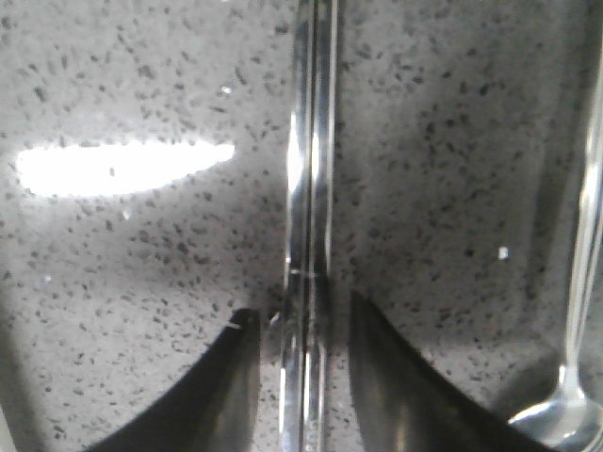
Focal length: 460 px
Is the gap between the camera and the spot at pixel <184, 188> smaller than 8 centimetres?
No

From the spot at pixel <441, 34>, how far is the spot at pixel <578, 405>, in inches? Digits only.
4.5

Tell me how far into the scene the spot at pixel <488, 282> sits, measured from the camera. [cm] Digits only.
12.4

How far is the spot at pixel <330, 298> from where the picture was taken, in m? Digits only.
0.125

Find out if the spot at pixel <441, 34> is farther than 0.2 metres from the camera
No

